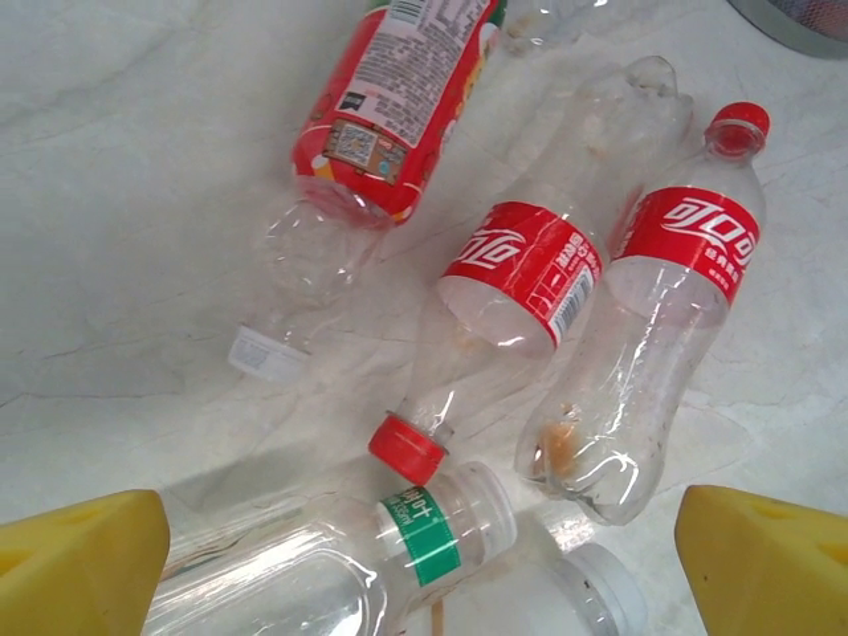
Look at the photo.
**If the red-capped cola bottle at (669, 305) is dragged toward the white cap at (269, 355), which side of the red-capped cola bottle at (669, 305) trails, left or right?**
Right.

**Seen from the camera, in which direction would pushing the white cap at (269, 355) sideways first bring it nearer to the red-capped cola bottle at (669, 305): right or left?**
Right.

